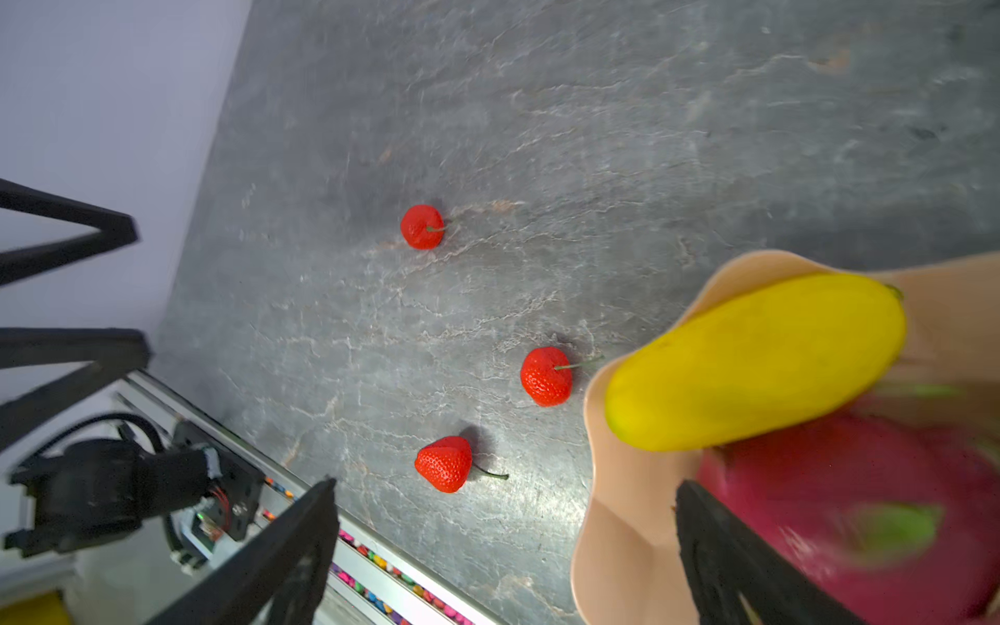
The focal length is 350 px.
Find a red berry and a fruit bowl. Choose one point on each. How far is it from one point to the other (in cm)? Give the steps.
Red berry: at (422, 217), depth ≈ 31.4 cm
Fruit bowl: at (626, 574), depth ≈ 18.6 cm
Difference across the image ≈ 24.9 cm
Depth difference = 31.4 - 18.6 = 12.8 cm
Distance = √(difference across the image² + depth difference²) = √(24.9² + 12.8²) = 28.0 cm
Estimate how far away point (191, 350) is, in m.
0.508
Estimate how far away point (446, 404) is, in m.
0.305
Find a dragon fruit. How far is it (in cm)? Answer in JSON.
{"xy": [870, 498], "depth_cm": 12.4}
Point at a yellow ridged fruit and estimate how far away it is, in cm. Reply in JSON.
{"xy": [772, 359], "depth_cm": 13.7}
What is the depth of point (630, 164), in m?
0.268
